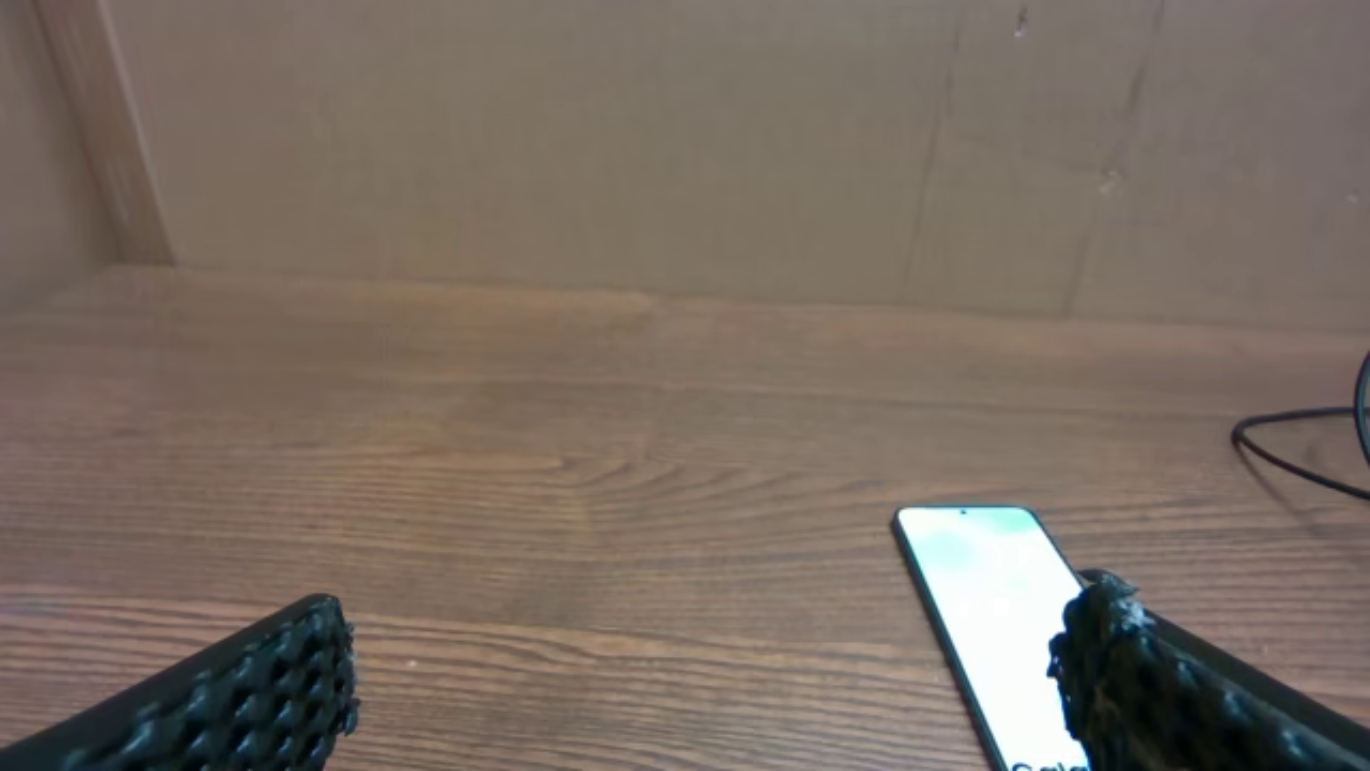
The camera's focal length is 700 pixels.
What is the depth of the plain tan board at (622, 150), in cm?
58.9
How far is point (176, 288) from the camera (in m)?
0.599
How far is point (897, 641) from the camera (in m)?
0.301
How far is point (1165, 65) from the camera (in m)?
0.521
